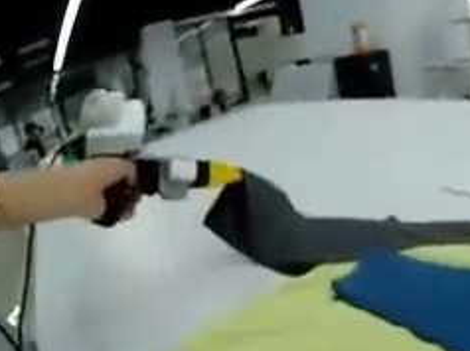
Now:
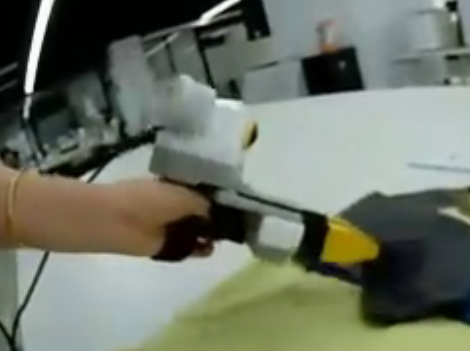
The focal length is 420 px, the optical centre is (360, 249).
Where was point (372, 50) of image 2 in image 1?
[405, 55]
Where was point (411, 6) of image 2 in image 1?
[447, 14]
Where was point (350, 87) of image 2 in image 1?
[380, 93]
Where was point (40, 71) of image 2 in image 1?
[70, 50]
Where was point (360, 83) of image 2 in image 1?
[391, 89]
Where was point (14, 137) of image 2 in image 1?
[40, 112]
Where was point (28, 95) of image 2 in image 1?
[56, 72]
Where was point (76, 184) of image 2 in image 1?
moved
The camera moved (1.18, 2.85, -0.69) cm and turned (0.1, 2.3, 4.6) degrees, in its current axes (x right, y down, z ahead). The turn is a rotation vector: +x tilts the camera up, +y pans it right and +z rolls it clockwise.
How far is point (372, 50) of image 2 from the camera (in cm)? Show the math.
Same point in image 1: (405, 55)
Lens distortion: too large to triangulate
Depth ≈ 275.8 cm
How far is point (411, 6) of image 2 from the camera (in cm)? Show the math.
Same point in image 1: (447, 14)
Lens distortion: too large to triangulate
Depth ≈ 291.9 cm
